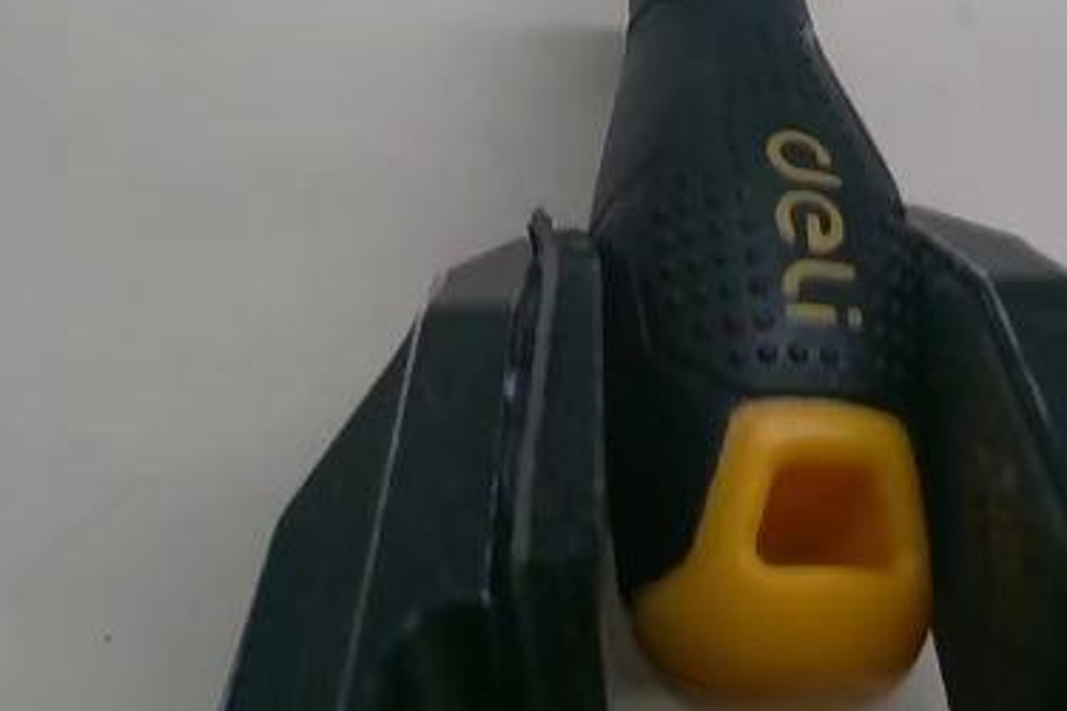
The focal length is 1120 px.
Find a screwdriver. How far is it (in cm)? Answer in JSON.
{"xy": [763, 337], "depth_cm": 7.3}
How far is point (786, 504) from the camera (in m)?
0.07
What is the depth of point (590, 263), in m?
0.08
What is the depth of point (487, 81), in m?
0.13
